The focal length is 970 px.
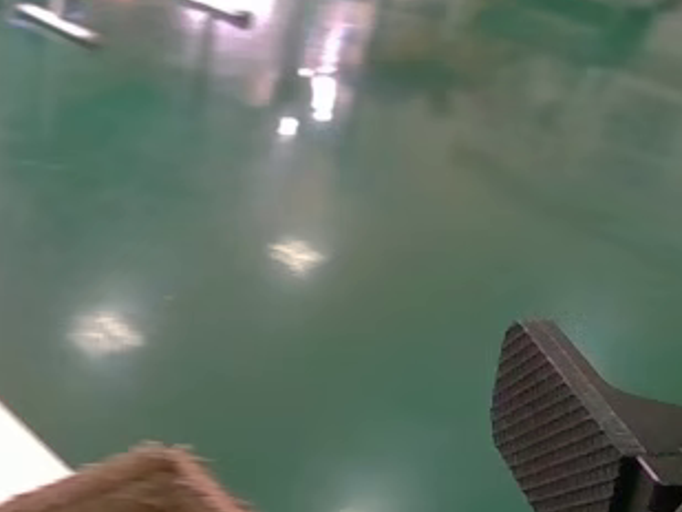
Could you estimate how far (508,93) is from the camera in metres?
4.106

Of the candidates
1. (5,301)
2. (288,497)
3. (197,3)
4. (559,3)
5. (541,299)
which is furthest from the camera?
(559,3)

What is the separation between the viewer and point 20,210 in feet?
8.845

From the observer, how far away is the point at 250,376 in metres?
2.204

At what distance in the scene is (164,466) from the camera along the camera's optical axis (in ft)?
1.695

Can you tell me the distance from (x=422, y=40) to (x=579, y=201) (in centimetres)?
151.7

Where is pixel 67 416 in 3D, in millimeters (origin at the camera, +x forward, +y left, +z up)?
(1981, 581, -342)

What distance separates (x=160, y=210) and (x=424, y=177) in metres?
0.914

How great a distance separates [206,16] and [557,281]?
2.300 meters

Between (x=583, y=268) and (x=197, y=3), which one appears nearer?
(x=583, y=268)

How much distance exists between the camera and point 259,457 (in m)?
1.974

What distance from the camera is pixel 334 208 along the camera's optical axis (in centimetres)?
297.5

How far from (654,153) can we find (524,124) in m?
0.459

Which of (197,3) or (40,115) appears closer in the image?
(40,115)

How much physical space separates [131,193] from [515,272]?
1120 mm

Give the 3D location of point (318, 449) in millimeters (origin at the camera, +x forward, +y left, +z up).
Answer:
(2025, 52, -401)

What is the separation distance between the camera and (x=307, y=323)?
7.936 ft

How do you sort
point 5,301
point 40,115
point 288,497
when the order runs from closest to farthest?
1. point 288,497
2. point 5,301
3. point 40,115

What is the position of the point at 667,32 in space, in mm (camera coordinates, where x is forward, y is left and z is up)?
(5346, -1576, 1117)

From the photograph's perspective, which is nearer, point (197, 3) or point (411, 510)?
point (411, 510)

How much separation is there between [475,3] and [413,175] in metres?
2.244

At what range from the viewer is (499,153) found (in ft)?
11.702

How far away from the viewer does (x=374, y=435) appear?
2095 millimetres
